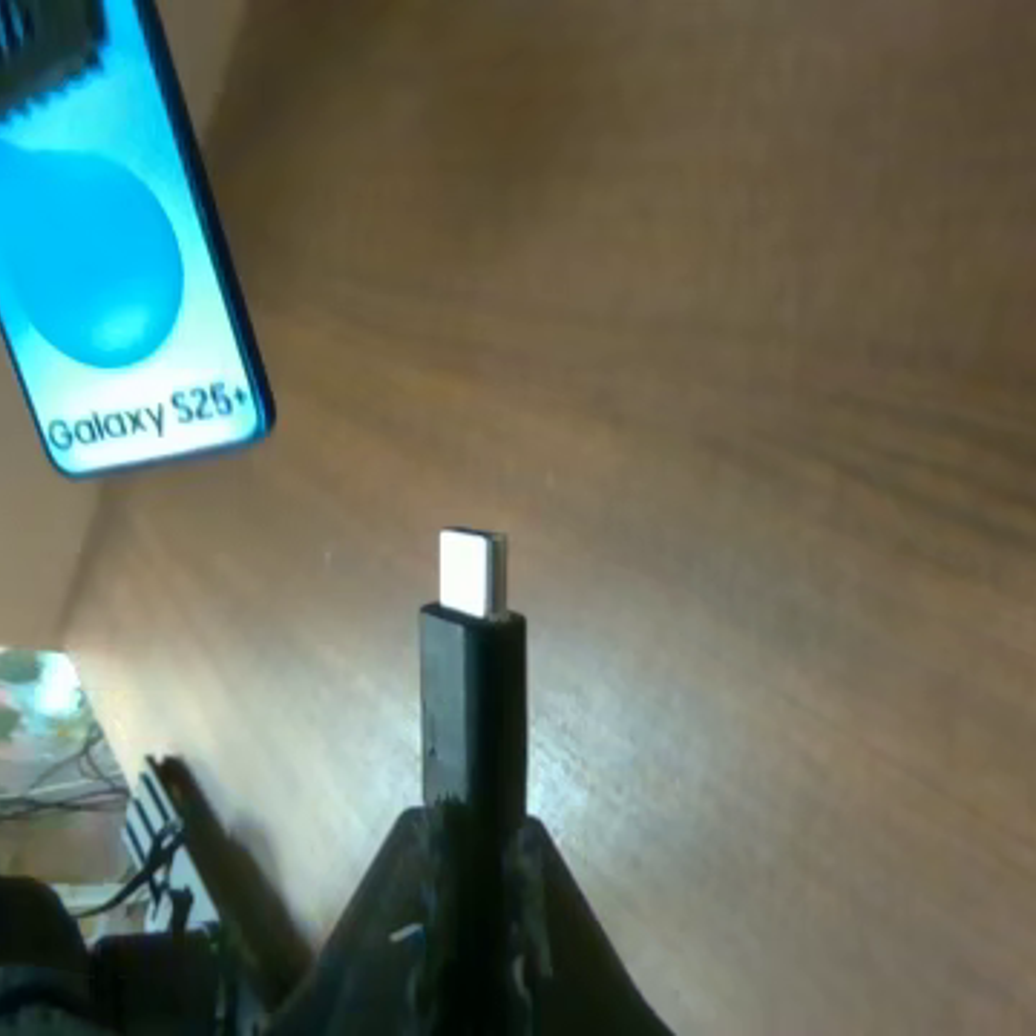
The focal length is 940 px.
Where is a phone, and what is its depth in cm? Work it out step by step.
Location: (82, 200)
Edges: (51, 95), (161, 462)
Size in pixels = √((161 - 51)² + (462 - 95)²) = 383 px
True size ≈ 9.4 cm
Depth = focal length × true size / size in pixels = 940 × 9.4 / 383 = 23.1 cm
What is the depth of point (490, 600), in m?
0.09
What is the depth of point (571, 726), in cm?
36.5
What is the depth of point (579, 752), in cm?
36.0
